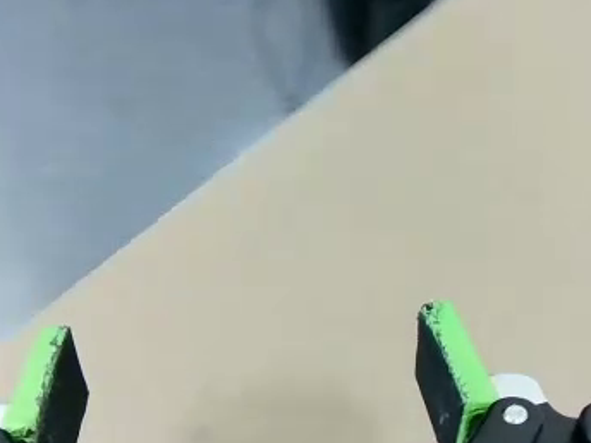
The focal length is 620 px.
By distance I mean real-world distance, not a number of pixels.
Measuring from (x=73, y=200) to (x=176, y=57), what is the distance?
51.3 cm

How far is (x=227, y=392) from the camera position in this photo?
54.1 centimetres

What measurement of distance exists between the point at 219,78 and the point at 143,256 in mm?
1204

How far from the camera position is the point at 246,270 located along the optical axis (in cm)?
57.0

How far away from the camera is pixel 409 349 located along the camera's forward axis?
1.722ft

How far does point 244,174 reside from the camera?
59.8 cm

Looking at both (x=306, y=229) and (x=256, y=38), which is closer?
(x=306, y=229)

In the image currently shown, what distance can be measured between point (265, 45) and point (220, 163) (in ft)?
1.231

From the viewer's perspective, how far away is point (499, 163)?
21.83 inches

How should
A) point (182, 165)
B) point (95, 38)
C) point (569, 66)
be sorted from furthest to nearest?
point (95, 38)
point (182, 165)
point (569, 66)

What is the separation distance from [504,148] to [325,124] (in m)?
0.173

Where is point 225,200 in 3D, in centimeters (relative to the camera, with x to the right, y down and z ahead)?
(-6.6, -2.0, 59.4)

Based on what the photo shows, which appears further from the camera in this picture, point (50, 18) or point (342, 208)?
point (50, 18)

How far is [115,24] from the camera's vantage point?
6.059 feet

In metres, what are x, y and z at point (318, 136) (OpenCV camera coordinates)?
(0.022, -0.081, 0.594)

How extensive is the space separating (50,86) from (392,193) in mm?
1576

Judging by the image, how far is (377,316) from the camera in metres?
0.538

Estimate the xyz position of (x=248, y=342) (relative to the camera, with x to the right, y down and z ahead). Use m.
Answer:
(-0.041, 0.109, 0.551)

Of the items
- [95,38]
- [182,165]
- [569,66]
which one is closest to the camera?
[569,66]

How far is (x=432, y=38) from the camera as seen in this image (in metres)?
0.601

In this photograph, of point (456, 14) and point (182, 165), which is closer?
point (456, 14)

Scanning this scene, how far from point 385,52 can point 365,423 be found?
0.356 m

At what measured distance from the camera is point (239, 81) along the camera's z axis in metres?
1.696
